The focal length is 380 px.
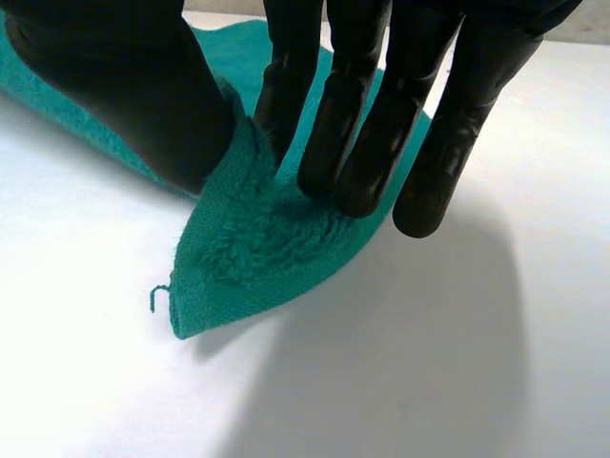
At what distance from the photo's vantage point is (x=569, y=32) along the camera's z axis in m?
0.54

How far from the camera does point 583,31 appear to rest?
53.5 cm
